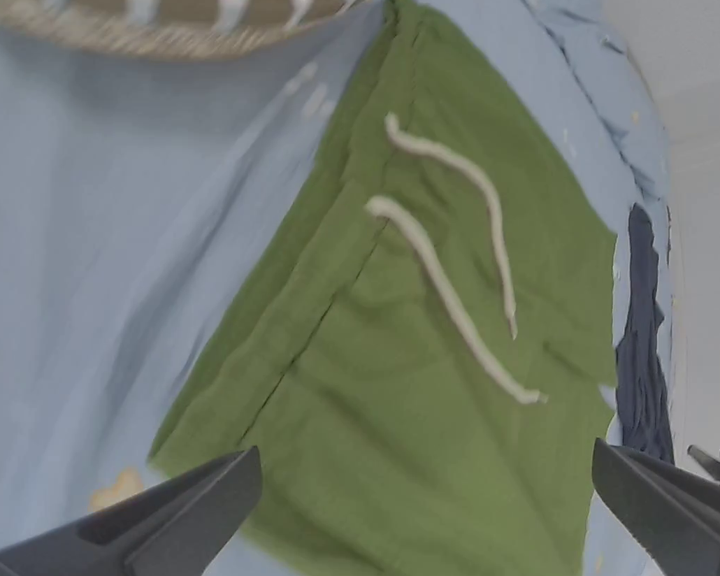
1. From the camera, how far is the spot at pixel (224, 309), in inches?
about 7.0 in
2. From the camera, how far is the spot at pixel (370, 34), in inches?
about 9.6 in
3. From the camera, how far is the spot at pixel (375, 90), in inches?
about 8.2 in
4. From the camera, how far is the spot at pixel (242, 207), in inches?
about 7.3 in
